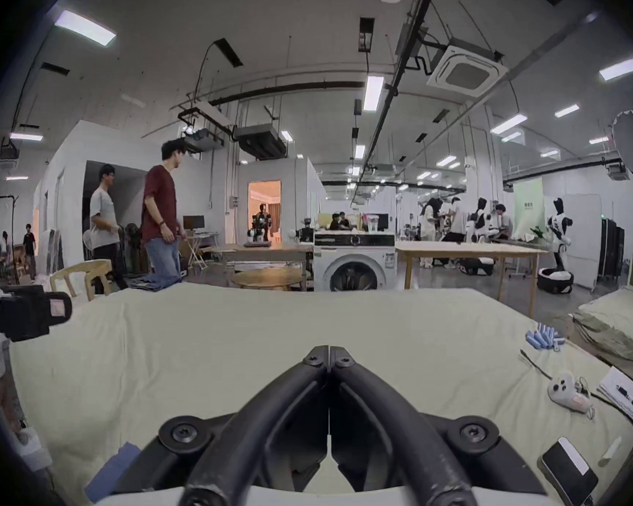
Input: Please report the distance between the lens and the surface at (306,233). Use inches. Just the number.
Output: 113
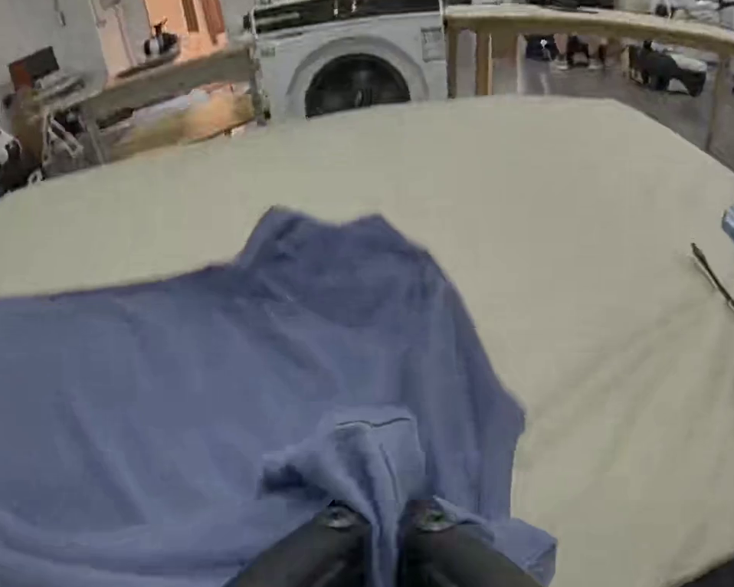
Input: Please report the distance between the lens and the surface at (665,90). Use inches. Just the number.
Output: 118
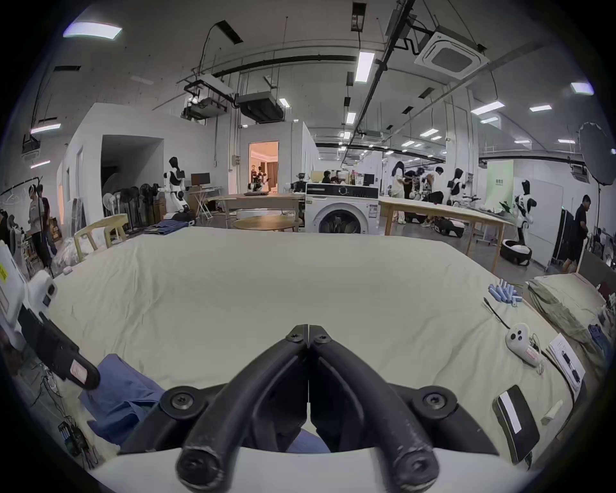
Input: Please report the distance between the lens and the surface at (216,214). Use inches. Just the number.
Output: 190
